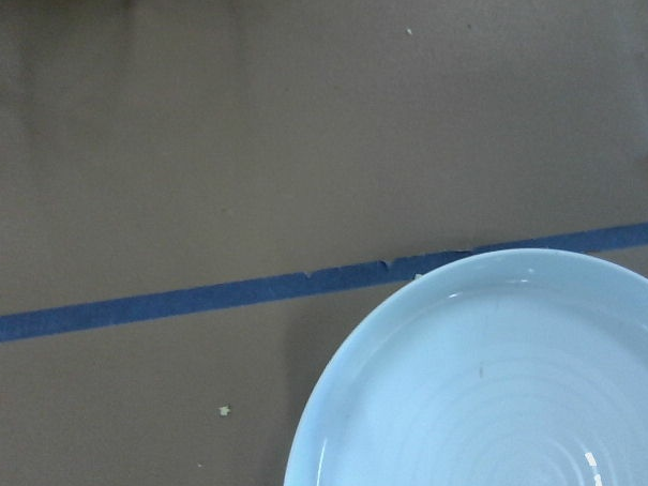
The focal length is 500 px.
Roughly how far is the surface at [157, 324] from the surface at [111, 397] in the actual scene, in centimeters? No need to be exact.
3
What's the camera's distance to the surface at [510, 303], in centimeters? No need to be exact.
19
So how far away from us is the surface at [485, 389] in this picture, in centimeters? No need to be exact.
19
